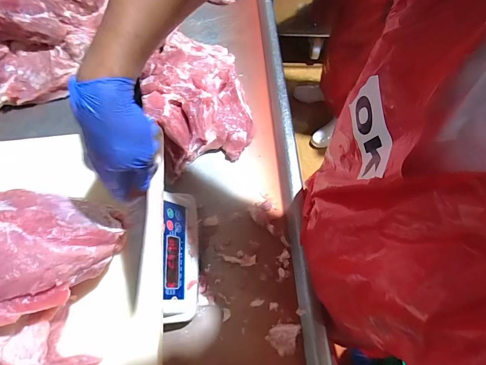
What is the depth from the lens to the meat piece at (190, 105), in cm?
71.8
